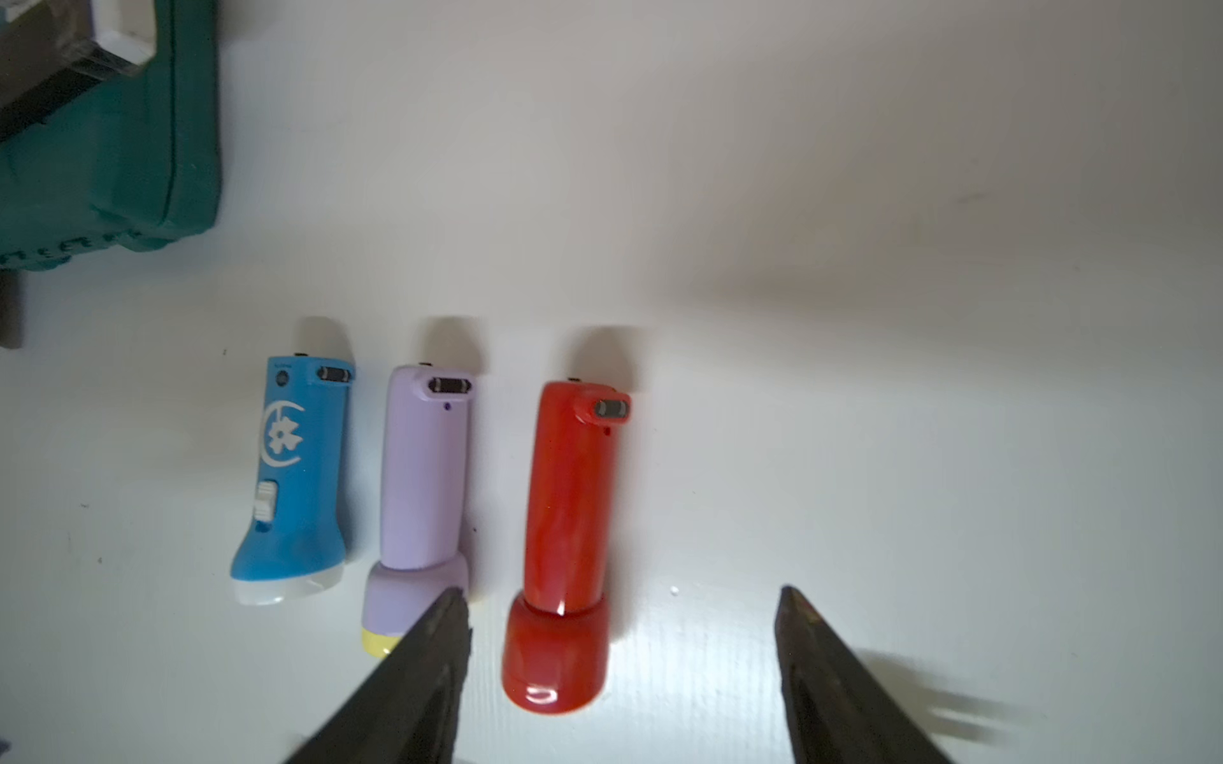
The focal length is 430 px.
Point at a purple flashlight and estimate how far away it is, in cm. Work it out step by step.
Location: (423, 476)
Opposite edges: (380, 507), (462, 517)
Size in pixels = sqrt((462 - 380)^2 + (517 - 507)^2) = 83 px
Physical size ≈ 3.7 cm
Distance = focal length * physical size / size in pixels = 430 * 3.7 / 83 = 19.2 cm
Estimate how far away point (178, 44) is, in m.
0.255
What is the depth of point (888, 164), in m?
0.175
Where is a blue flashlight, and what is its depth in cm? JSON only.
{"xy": [292, 476], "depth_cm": 22.0}
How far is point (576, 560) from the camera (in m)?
0.177
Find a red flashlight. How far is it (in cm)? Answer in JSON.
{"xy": [569, 503], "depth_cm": 17.7}
